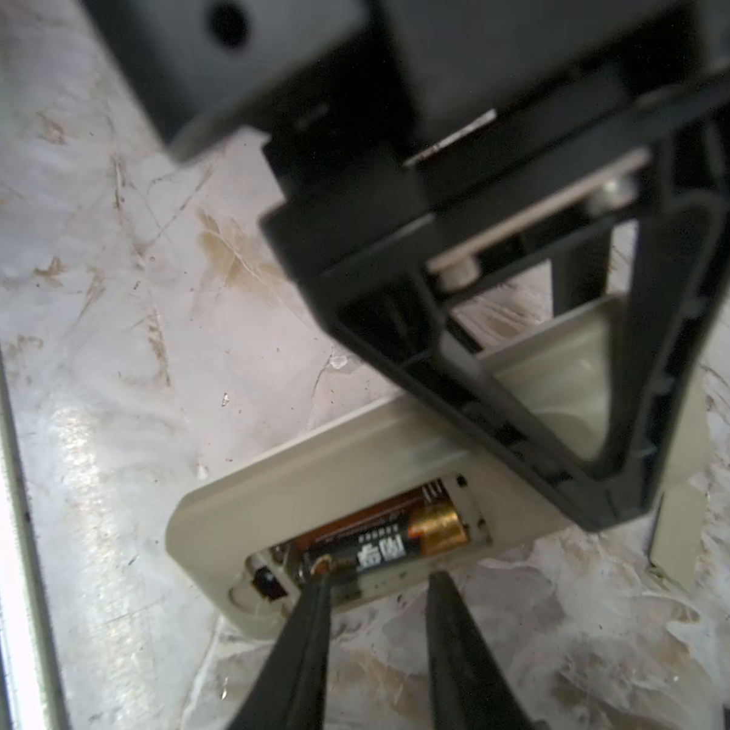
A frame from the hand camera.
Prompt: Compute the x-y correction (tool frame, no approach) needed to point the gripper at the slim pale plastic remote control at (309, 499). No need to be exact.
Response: 0.01 meters left; 0.02 meters up

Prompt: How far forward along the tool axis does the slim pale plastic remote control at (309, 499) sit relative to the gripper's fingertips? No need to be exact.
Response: Around 0.01 meters

